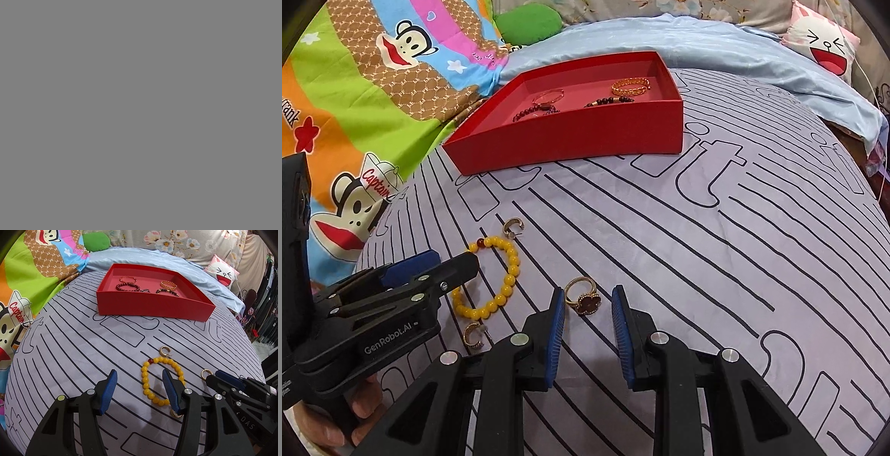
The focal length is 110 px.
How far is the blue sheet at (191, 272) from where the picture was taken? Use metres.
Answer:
0.516 meters or so.
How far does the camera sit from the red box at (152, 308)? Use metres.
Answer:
Somewhere near 0.180 meters.
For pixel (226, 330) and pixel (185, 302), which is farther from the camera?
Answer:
I think pixel (226, 330).
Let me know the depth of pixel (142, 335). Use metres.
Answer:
It's about 0.167 meters away.
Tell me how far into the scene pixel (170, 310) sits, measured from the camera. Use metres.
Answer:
0.185 meters or so.
